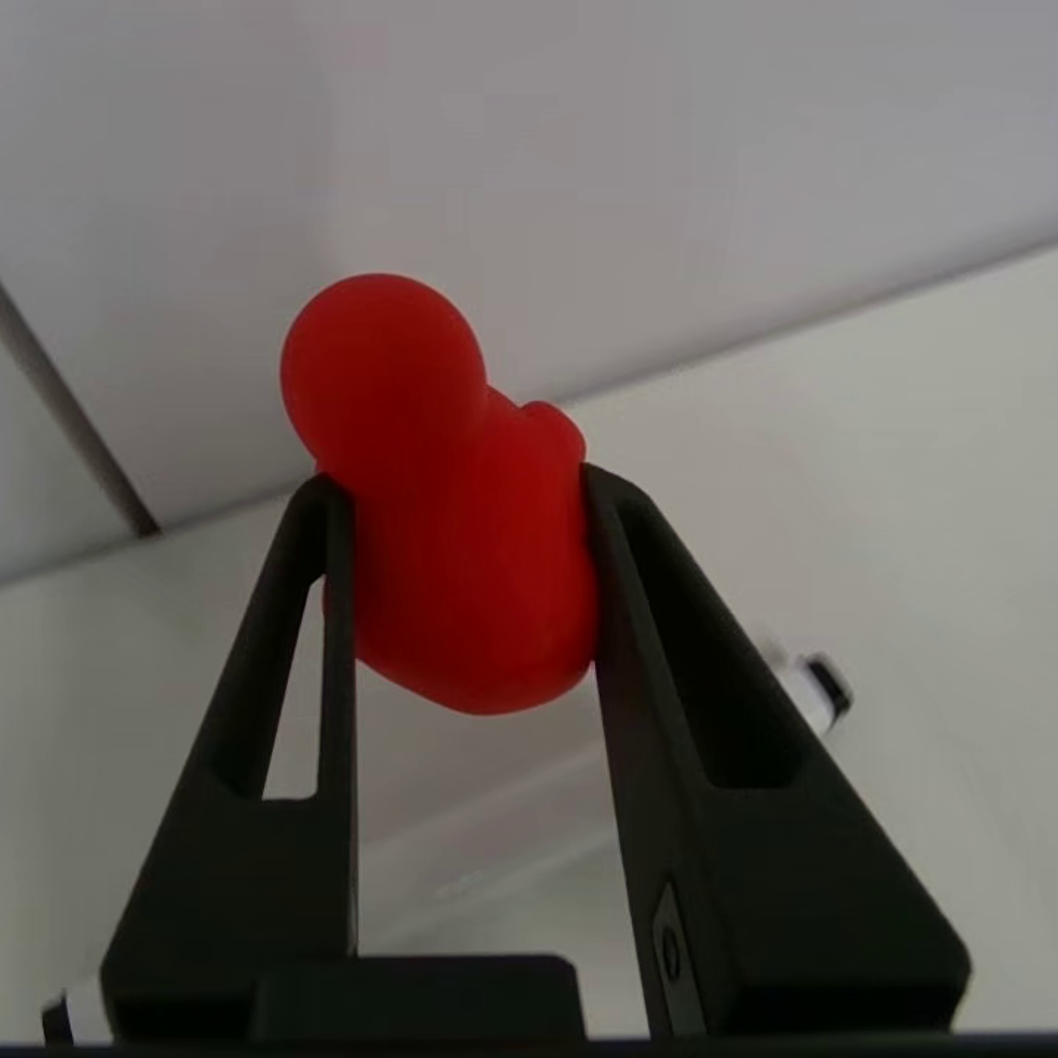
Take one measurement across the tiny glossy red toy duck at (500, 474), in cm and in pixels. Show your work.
True size ≈ 3.2 cm
Edge pixels: (356, 518), (587, 449)
Apparent size = √((587 - 356)² + (518 - 449)²) = 241 px
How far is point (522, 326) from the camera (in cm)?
21.1
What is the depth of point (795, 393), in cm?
23.1
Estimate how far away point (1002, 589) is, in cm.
20.0
